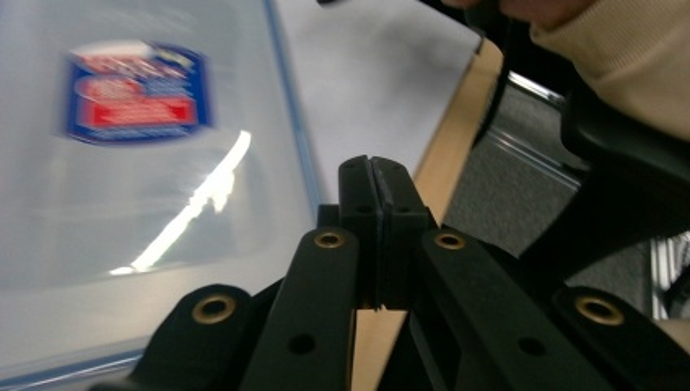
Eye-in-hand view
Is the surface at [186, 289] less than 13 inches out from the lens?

yes

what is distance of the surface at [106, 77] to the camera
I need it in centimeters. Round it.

about 22 centimeters

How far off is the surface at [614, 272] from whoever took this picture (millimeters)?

about 1015 millimeters

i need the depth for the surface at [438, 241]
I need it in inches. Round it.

about 3 inches

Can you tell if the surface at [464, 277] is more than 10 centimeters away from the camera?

no

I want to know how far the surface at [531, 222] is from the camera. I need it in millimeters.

about 1025 millimeters

